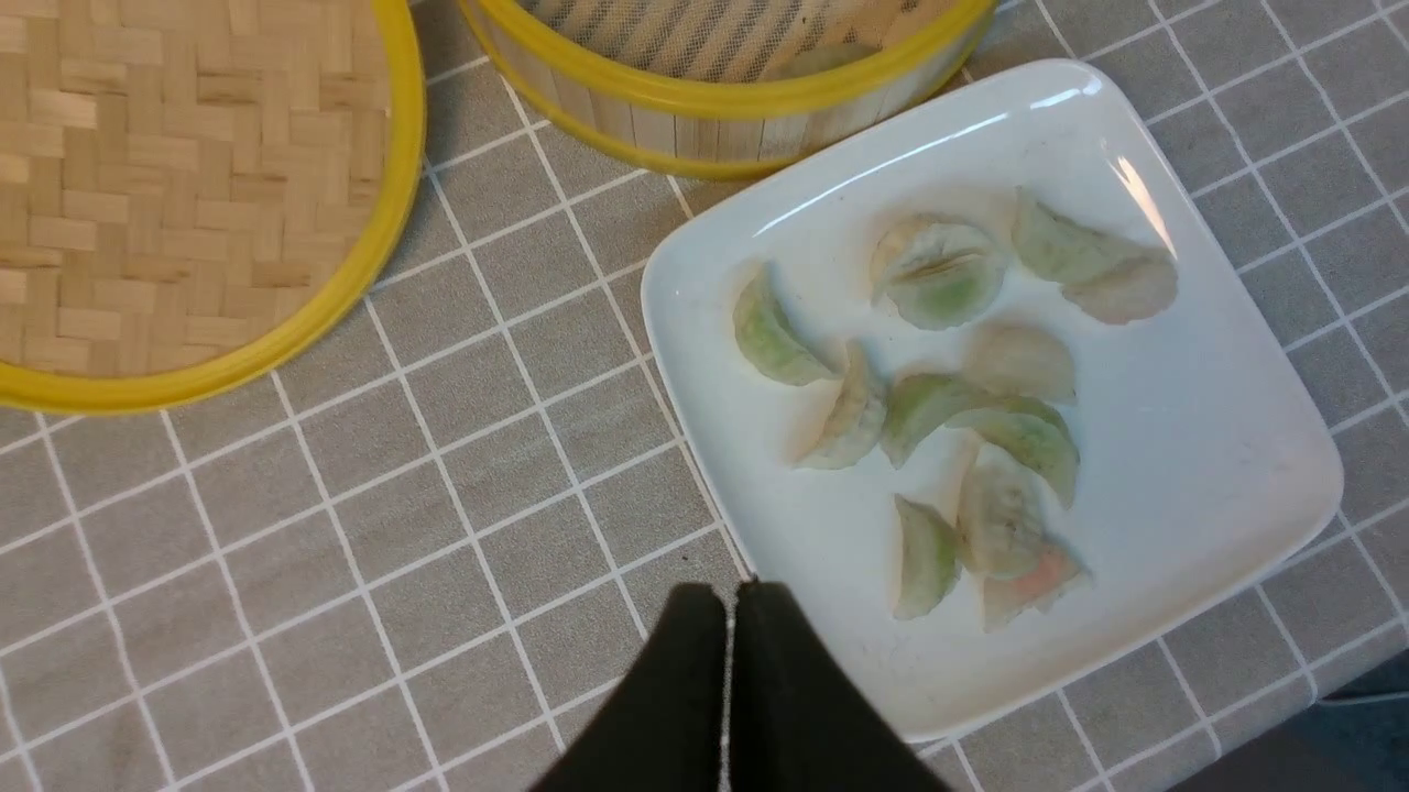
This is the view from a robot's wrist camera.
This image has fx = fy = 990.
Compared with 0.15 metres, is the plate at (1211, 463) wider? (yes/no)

Yes.

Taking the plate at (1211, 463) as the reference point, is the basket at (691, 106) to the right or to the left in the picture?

left

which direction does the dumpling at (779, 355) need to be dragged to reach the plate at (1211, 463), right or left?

right

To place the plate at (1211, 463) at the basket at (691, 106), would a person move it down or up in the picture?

up

